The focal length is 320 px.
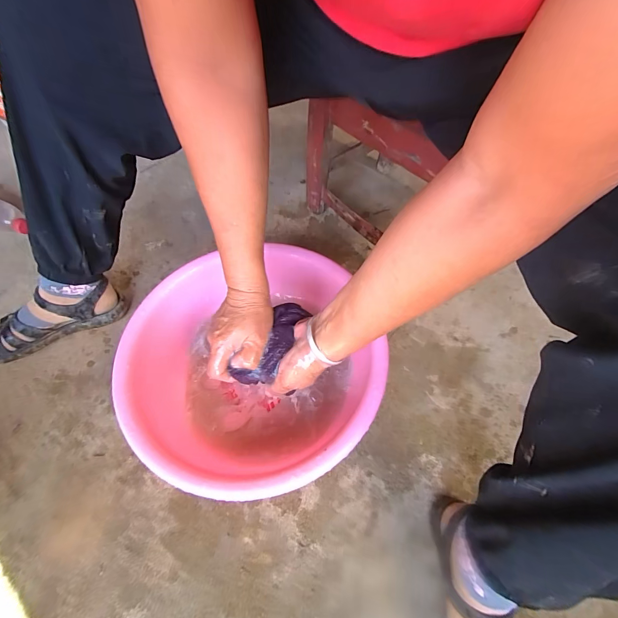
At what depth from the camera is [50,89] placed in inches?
13.69

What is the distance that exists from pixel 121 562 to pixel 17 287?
0.576 m

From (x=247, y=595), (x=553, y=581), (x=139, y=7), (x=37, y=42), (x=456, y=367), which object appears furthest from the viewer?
(x=456, y=367)

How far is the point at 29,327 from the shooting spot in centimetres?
54.2

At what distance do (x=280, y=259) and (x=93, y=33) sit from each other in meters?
0.332

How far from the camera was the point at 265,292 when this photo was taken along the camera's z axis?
392 millimetres

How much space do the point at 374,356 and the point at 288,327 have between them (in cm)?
12.6

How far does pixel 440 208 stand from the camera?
227 mm

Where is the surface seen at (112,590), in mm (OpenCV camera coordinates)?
(-245, 353, 390)

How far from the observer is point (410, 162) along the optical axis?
47.8 cm

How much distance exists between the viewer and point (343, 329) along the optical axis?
325 mm

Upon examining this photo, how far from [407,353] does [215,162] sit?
1.406 feet

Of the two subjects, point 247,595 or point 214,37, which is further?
point 247,595

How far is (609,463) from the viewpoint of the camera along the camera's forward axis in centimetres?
16.2

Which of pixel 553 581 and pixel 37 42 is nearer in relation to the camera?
pixel 553 581

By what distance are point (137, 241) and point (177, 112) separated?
532 millimetres

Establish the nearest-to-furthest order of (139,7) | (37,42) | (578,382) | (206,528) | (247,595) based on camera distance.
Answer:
(578,382) < (139,7) < (37,42) < (247,595) < (206,528)

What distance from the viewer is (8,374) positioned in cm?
54.5

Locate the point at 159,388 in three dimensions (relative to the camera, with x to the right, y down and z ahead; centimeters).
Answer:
(-21.7, 11.6, 46.0)

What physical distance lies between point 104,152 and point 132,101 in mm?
74

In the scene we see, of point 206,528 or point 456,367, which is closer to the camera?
point 206,528

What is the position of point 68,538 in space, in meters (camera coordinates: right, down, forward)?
(-0.323, 0.310, 0.420)

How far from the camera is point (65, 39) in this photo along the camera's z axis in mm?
335
